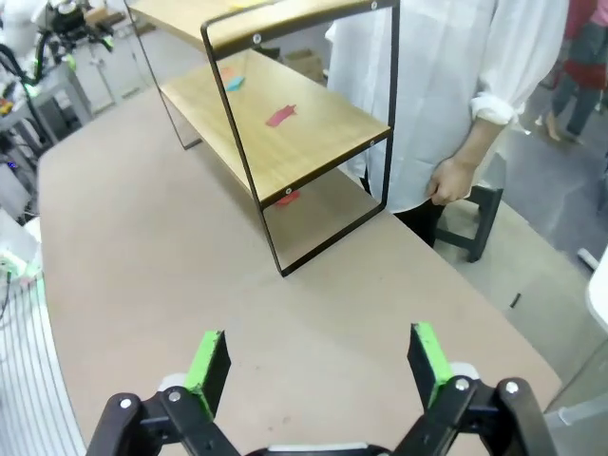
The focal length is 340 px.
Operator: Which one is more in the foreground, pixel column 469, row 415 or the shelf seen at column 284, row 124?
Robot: pixel column 469, row 415
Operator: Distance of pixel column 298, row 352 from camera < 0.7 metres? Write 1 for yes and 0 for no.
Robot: 1
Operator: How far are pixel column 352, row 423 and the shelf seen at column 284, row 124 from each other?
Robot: ~0.394 metres
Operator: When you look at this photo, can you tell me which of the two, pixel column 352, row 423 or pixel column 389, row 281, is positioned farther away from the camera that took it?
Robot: pixel column 389, row 281
